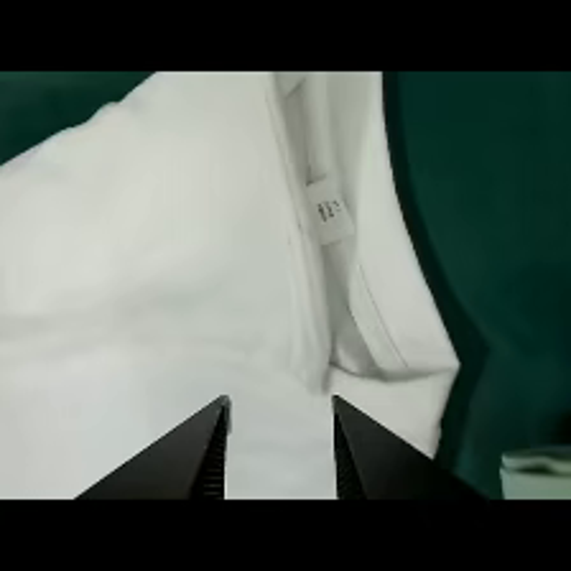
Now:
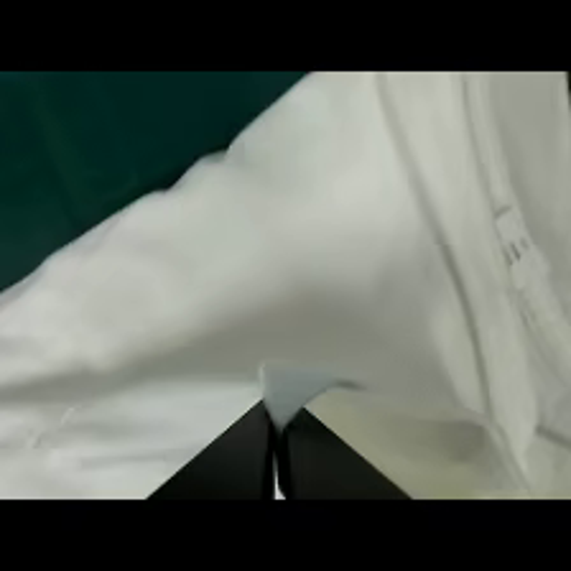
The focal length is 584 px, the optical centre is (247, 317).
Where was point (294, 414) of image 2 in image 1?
on the gripper
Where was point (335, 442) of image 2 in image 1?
on the gripper
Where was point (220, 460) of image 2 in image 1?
on the gripper
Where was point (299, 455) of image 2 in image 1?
on the gripper
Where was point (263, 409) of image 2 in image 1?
on the gripper
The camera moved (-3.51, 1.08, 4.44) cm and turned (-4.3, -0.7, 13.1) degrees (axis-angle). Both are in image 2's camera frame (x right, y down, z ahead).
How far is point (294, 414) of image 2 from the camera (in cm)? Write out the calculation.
Match in image 1: it moves with the camera, so can't triangulate
Estimated depth ≈ 15.0 cm
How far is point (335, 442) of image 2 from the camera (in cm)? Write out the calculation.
Match in image 1: it moves with the camera, so can't triangulate
Estimated depth ≈ 13.0 cm
